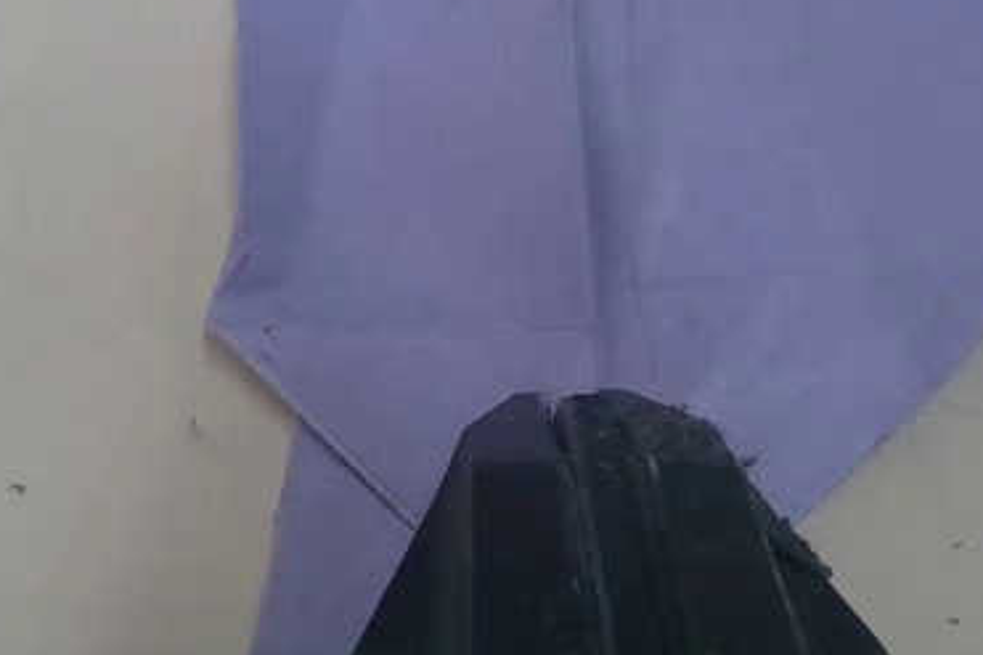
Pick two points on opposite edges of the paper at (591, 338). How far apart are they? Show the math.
True span ≈ 7.3 cm
Endpoints: (215, 329), (970, 348)
Apparent span = √((970 - 215)² + (348 - 329)²) = 755 px
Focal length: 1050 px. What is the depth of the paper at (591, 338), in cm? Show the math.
Distance from the camera = focal length · true span / apparent span = 1050 · 7.3 / 755 = 10.2 cm
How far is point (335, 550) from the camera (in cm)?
8.9
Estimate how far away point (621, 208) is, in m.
0.106
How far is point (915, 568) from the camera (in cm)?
10.3
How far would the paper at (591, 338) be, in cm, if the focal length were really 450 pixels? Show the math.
Distance from the camera = focal length · true span / apparent span = 450 · 7.3 / 755 = 4.4 cm
